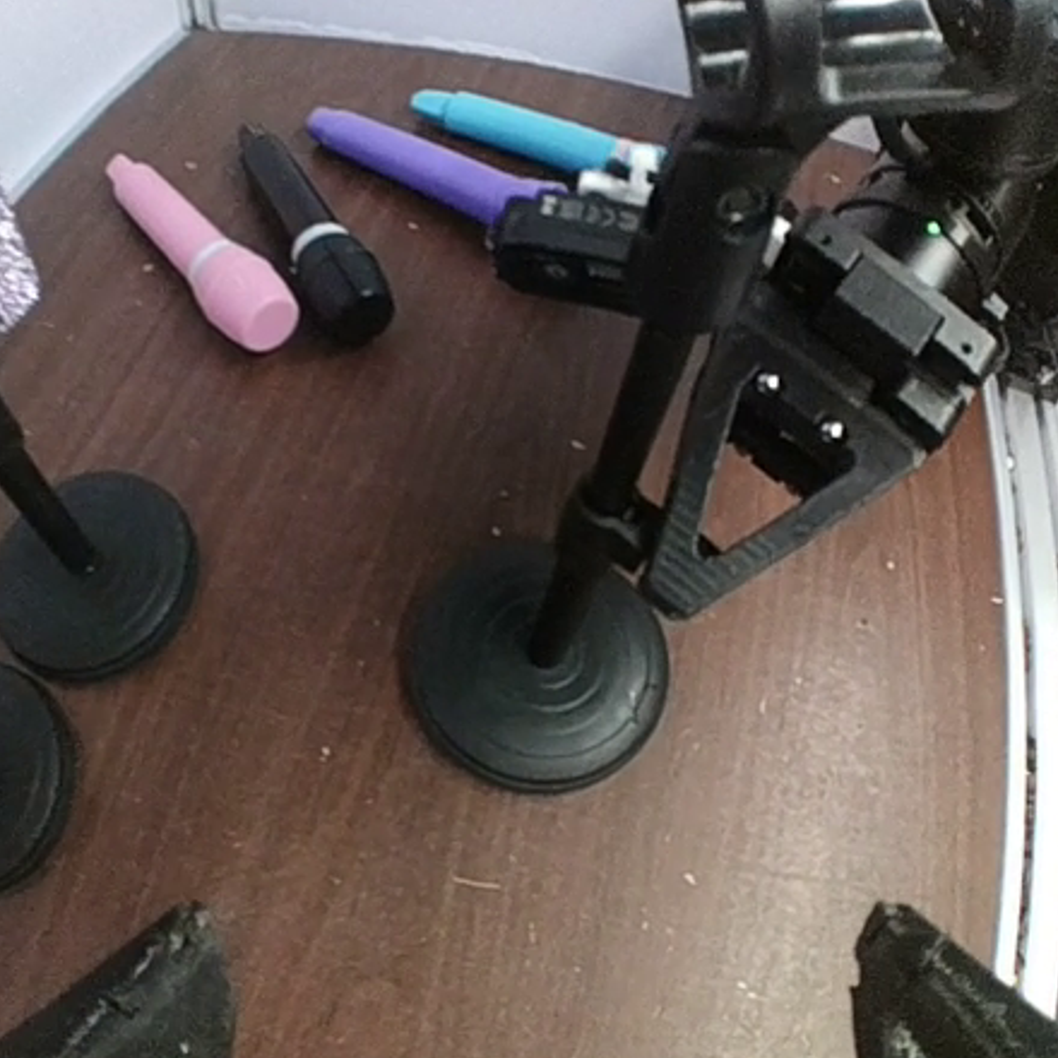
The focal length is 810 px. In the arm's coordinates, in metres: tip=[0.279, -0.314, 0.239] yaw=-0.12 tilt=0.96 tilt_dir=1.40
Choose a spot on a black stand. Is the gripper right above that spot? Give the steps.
Black stand: at (94, 575)
Going straight down, the gripper lands at: (501, 971)
Offset right in the picture ≈ -0.193 m
Offset up in the picture ≈ 0.154 m
Picture right, in the arm's axes = (cos(yaw), sin(yaw)) = (cos(-0.12), sin(-0.12)) = (0.993, -0.120)
Picture up, in the arm's axes = (-sin(yaw), cos(yaw)) = (0.120, 0.993)
Move = offset right · picture right + offset up · picture up = -0.193 · (0.993, -0.120) + 0.154 · (0.120, 0.993) = (-0.173, 0.176) m
Target = tip + move = (0.279, -0.314) + (-0.173, 0.176) = (0.106, -0.138) m
Distance to move = √((-0.173)² + 0.176²) = 0.247 m
Lined up (within 0.02 m)? 0.247 ≥ 0.02, so no
